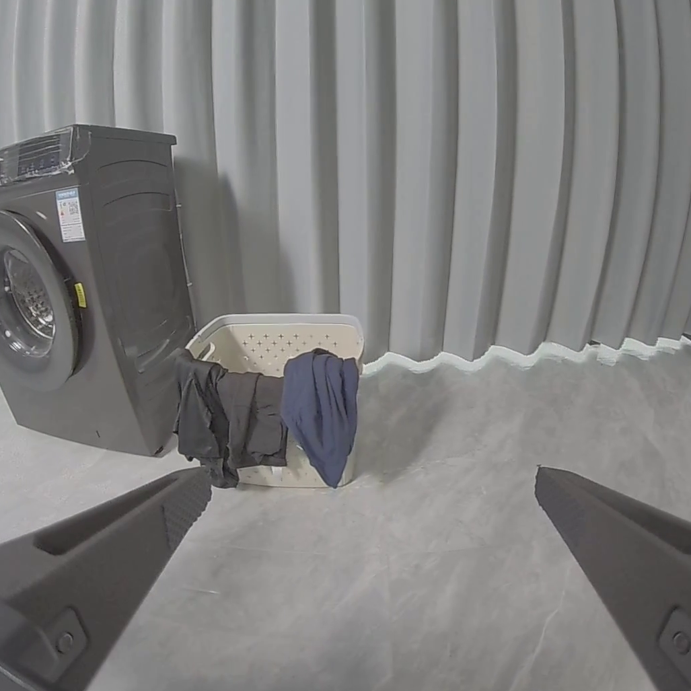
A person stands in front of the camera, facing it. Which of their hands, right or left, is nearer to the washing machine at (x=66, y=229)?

right

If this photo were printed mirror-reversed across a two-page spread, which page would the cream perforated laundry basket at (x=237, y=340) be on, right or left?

right

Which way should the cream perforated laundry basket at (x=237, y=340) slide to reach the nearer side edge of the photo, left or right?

left

